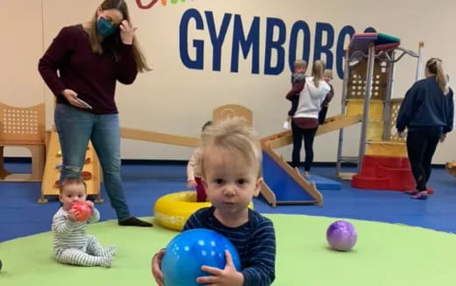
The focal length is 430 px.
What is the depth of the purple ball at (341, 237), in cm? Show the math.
Edges: (326, 235), (357, 235)
Real span ~ 19.1 cm
Span in the image = 357 - 326 = 31 px
Distance = focal length * real span / span in the image = 430 * 19.1 / 31 = 264.9 cm
